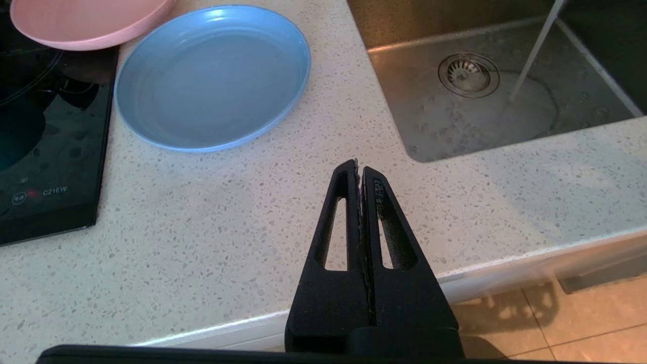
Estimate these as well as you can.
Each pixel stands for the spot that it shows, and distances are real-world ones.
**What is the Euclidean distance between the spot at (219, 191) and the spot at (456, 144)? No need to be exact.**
Approximately 0.40 m

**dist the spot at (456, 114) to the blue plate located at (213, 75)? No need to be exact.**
Approximately 0.40 m

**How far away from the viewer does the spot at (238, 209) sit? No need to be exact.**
Approximately 0.29 m

